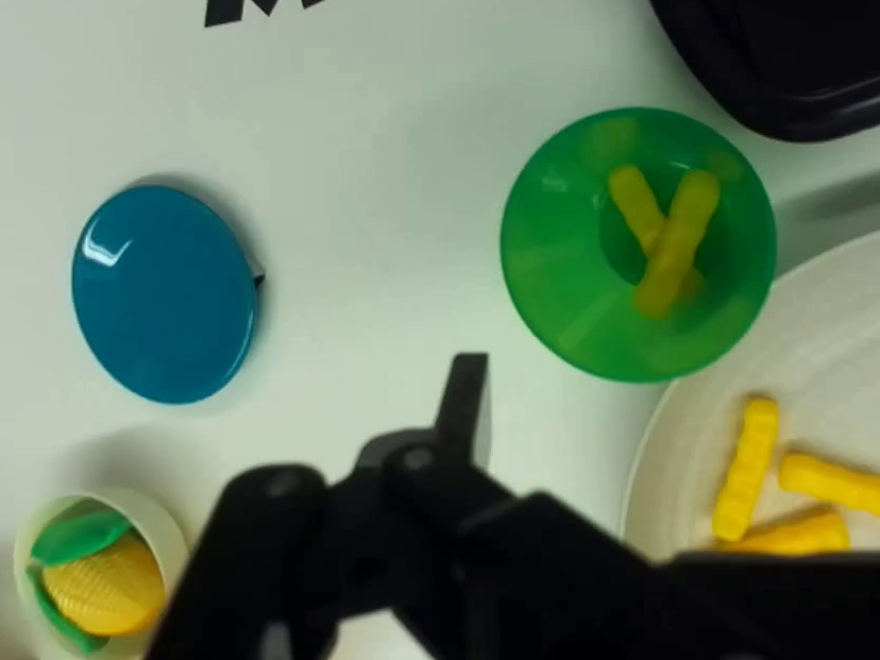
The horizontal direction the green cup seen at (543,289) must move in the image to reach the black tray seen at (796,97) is right.
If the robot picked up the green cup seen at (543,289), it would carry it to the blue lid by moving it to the left in the frame.
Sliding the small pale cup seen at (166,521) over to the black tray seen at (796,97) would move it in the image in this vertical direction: up.
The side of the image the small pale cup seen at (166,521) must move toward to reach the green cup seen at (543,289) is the right.
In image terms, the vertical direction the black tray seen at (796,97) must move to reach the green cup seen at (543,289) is down.
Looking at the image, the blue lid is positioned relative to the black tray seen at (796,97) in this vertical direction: down.
